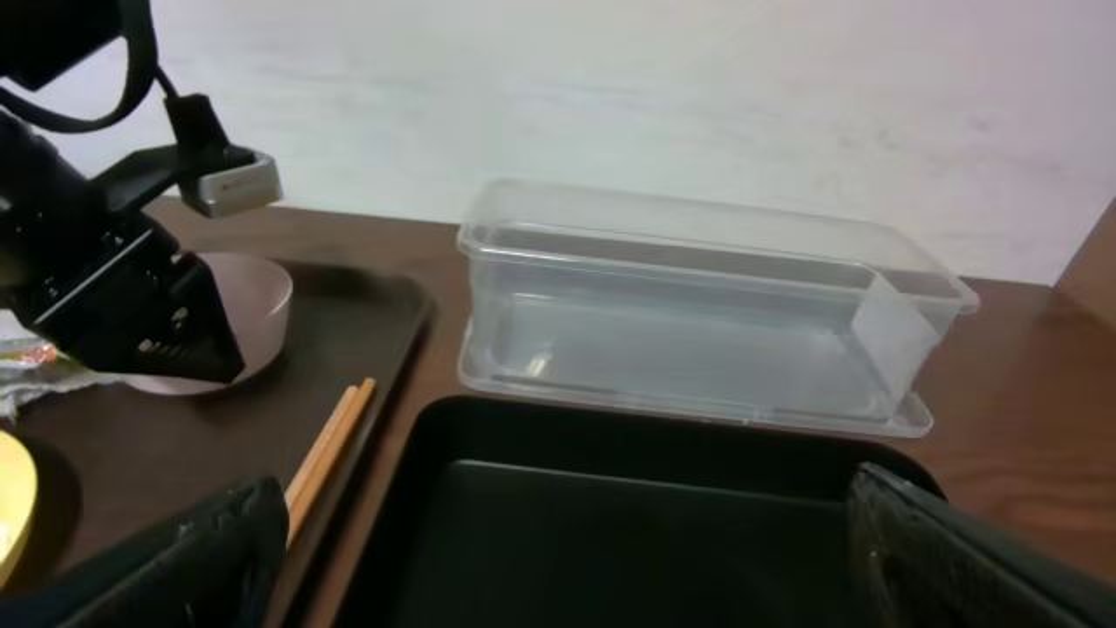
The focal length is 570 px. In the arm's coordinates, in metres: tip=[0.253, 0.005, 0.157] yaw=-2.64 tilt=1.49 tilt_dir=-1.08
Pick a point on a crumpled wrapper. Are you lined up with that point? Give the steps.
Crumpled wrapper: pixel (27, 360)
Spot straight below the gripper: below the picture
Gap right in the picture ≈ -0.301 m
Gap up in the picture ≈ 0.205 m
Picture right, in the arm's axes = (cos(yaw), sin(yaw)) = (cos(-2.64), sin(-2.64)) = (-0.877, -0.481)
Picture up, in the arm's axes = (-sin(yaw), cos(yaw)) = (0.481, -0.877)
Move = gap right × picture right + gap up × picture up = -0.301 × (-0.877, -0.481) + 0.205 × (0.481, -0.877) = (0.363, -0.035) m
Target = tip + move = (0.253, 0.005) + (0.363, -0.035) = (0.616, -0.030) m
Length of the move = √(0.363² + (-0.035)²) = 0.365 m
Lined up (within 0.02 m)? 0.365 ≥ 0.02, so no
